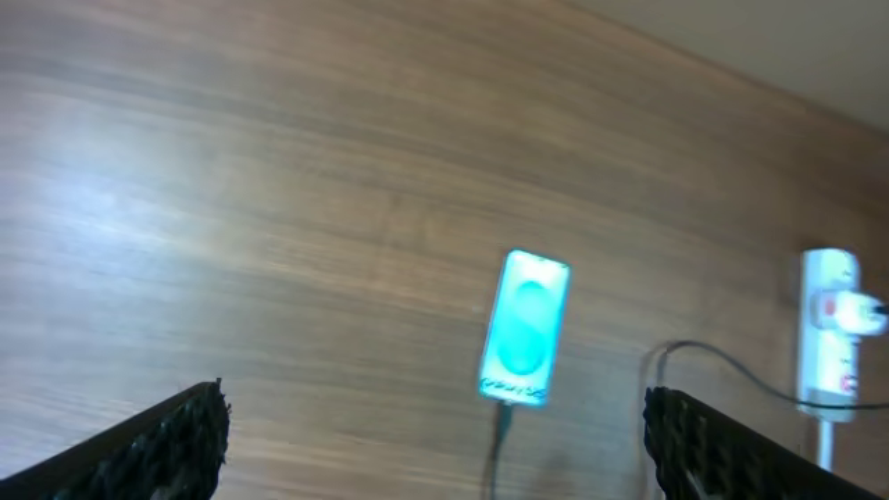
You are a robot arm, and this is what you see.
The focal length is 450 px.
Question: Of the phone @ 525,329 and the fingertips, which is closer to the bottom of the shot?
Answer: the fingertips

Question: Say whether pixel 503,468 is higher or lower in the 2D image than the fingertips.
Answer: lower

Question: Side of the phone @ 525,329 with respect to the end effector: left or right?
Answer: right

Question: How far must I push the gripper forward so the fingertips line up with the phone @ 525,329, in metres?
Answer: 0.295

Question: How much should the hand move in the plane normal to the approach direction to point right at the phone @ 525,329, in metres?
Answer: 0.079 right / 0.194 down

